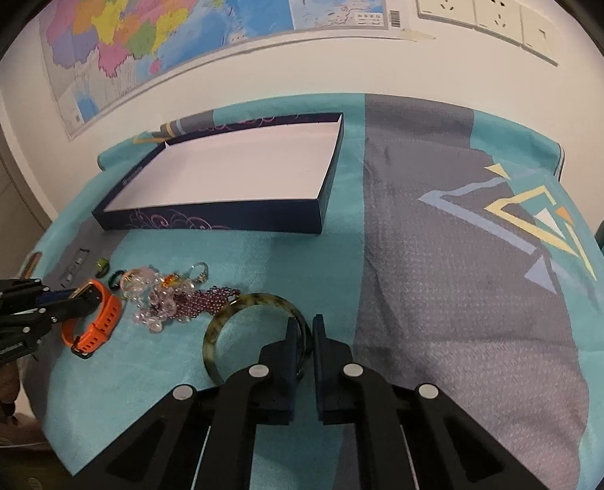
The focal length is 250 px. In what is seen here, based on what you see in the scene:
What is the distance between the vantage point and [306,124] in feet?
0.952

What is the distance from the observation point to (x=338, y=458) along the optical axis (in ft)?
0.254

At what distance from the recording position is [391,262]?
15.0cm

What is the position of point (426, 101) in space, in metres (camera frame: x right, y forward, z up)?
(0.183, 0.282, 0.218)

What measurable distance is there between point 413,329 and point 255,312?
0.301 feet

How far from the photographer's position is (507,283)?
12.0 cm

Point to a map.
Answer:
(142, 30)

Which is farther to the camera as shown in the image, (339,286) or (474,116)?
(474,116)

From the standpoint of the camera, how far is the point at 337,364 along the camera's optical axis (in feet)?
0.263

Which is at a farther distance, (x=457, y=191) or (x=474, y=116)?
(x=474, y=116)

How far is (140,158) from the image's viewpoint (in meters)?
0.446

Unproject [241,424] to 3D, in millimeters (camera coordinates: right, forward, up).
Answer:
(-16, 49, -46)

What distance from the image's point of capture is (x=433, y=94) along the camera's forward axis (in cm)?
27.5

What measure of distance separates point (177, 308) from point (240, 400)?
0.321 feet

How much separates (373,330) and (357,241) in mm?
67

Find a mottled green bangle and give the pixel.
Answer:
[238, 308]

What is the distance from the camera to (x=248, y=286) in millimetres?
155

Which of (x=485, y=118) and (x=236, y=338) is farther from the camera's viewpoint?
(x=485, y=118)

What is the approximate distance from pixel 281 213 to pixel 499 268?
0.534 ft
